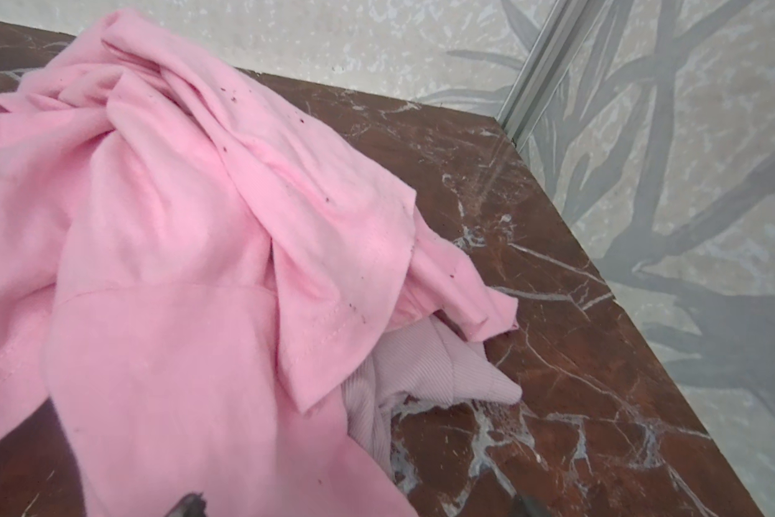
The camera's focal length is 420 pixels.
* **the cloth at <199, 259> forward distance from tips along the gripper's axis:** 7 centimeters
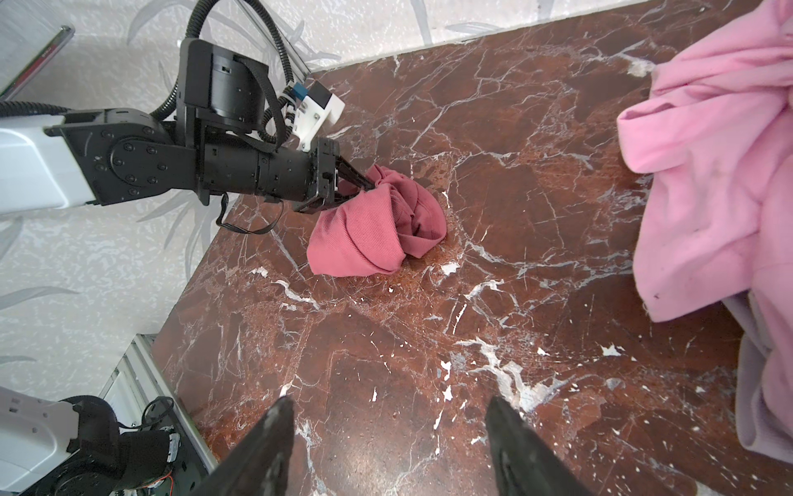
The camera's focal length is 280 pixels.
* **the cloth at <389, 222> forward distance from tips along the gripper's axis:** 22 centimeters
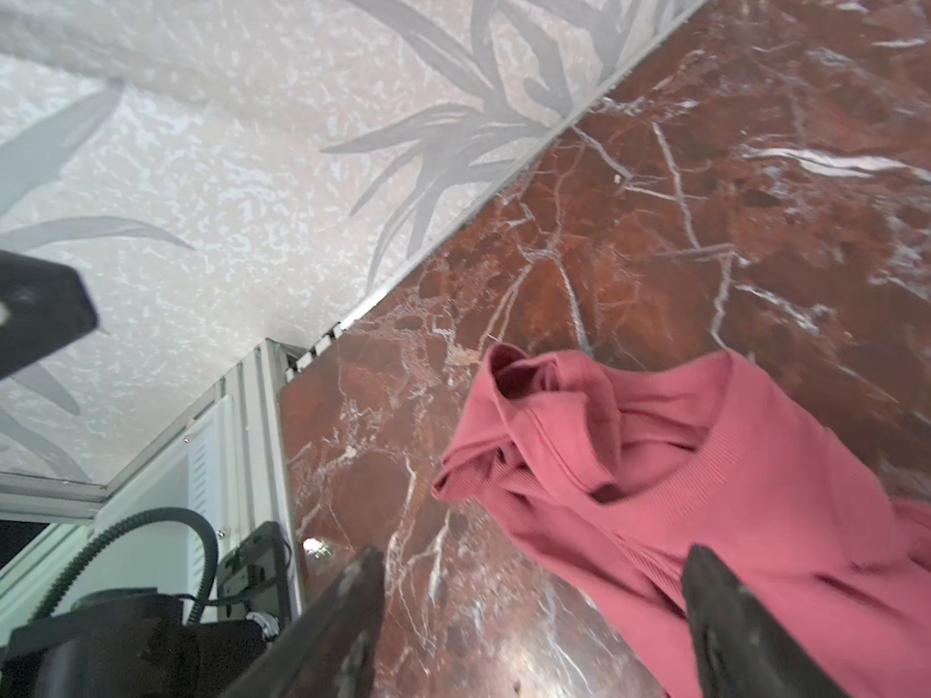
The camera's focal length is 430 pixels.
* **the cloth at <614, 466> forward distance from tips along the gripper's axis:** 11 centimeters
